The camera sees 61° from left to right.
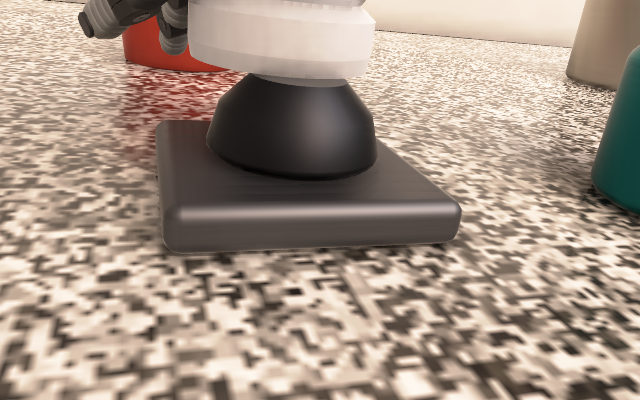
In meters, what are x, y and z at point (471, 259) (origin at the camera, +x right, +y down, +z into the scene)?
(0.046, 0.018, 0.164)

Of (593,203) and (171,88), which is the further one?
(171,88)

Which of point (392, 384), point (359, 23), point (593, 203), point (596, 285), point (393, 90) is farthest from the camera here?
point (393, 90)

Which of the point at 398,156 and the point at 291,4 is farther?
the point at 398,156

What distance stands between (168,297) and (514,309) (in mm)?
87

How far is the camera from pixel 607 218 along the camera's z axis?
8.22 inches

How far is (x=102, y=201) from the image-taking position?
0.566 ft

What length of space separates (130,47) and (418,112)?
206mm

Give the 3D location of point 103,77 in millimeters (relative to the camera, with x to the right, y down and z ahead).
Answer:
(-134, -76, 336)

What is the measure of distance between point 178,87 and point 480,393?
10.88 inches

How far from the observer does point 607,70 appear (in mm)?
525

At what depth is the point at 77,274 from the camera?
133 millimetres

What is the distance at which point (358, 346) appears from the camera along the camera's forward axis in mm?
119

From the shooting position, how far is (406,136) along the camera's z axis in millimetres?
288

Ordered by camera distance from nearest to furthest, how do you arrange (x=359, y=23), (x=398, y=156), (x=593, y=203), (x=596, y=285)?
(x=596, y=285)
(x=359, y=23)
(x=398, y=156)
(x=593, y=203)

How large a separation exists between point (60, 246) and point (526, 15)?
97.5cm

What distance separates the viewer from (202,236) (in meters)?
0.143

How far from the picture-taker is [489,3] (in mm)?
923

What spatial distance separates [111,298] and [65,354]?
0.020 metres

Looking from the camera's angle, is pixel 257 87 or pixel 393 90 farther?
pixel 393 90

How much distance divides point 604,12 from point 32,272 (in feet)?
1.813

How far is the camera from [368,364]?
0.374 ft

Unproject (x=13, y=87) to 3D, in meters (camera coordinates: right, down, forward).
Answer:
(-0.163, -0.060, 0.290)
